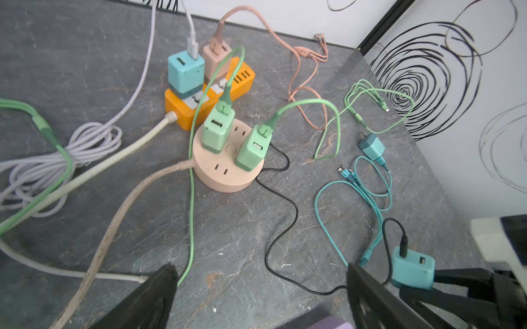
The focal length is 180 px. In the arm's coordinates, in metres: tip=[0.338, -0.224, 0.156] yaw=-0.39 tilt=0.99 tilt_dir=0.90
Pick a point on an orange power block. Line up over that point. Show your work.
Orange power block: pixel (242, 82)
Going straight down, the gripper lands at: (210, 270)
Error right in the picture ≈ 0.016 m
Error up in the picture ≈ 0.263 m
Picture right, in the arm's axes = (cos(yaw), sin(yaw)) = (cos(-0.39), sin(-0.39)) = (0.925, -0.380)
Picture up, in the arm's axes = (-sin(yaw), cos(yaw)) = (0.380, 0.925)
Move = error right × picture right + error up × picture up = 0.016 × (0.925, -0.380) + 0.263 × (0.380, 0.925) = (0.115, 0.237) m
New position = tip + move = (0.338, -0.224) + (0.115, 0.237) = (0.453, 0.013) m
Distance to move = √(0.115² + 0.237²) = 0.263 m
Lined up before the move (within 0.02 m)? 0.263 ≥ 0.02, so no
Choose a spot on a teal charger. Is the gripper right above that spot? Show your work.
Teal charger: pixel (414, 267)
Going straight down, the gripper lands at: (210, 270)
Error right in the picture ≈ 0.220 m
Error up in the picture ≈ 0.001 m
Picture right, in the arm's axes = (cos(yaw), sin(yaw)) = (cos(-0.39), sin(-0.39)) = (0.925, -0.380)
Picture up, in the arm's axes = (-sin(yaw), cos(yaw)) = (0.380, 0.925)
Move = error right × picture right + error up × picture up = 0.220 × (0.925, -0.380) + 0.001 × (0.380, 0.925) = (0.204, -0.083) m
New position = tip + move = (0.338, -0.224) + (0.204, -0.083) = (0.542, -0.307) m
Distance to move = √(0.204² + (-0.083)²) = 0.220 m
Lined up (within 0.02 m)? 0.220 ≥ 0.02, so no
